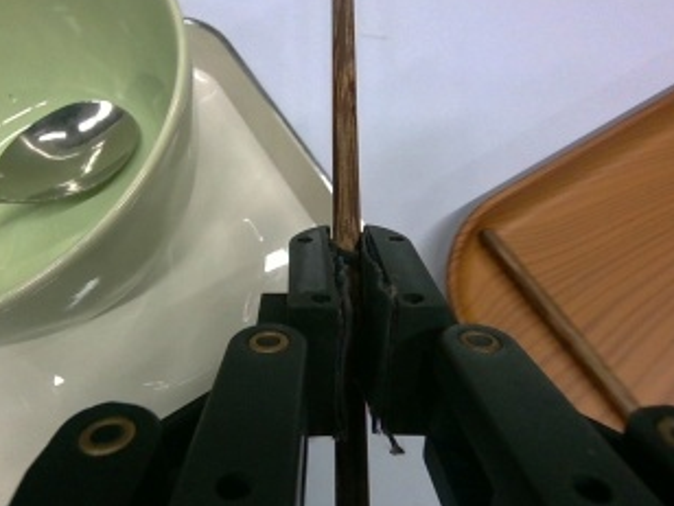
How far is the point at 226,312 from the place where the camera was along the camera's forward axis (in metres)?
0.15

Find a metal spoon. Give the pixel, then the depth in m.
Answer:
(64, 139), 0.152 m

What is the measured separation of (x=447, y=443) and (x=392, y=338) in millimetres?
17

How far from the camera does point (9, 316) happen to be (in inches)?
3.57

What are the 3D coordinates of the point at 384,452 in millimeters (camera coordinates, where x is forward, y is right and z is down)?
(136, 13, 57)

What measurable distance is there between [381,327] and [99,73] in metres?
0.14

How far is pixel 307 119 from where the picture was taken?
0.18m

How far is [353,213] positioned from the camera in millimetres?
104

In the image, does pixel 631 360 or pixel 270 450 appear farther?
pixel 631 360

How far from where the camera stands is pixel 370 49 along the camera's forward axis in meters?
0.19

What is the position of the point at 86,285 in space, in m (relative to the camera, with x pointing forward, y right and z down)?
(0.102, -0.056, 0.007)

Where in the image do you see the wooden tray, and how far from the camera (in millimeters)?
[648,242], 155 millimeters

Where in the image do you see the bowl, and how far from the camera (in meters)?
(149,196), 0.099 meters

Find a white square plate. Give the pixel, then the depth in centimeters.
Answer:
(211,294), 15.2 centimeters

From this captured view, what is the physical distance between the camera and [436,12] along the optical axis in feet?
0.64

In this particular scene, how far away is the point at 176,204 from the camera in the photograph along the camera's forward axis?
126mm

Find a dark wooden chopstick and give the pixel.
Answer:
(342,97)

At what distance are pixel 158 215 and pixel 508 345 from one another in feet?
0.27

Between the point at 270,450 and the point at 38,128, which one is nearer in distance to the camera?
the point at 270,450

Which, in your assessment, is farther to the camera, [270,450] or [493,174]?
[493,174]

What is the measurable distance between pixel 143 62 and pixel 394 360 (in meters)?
0.12

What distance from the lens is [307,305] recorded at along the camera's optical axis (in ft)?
0.25
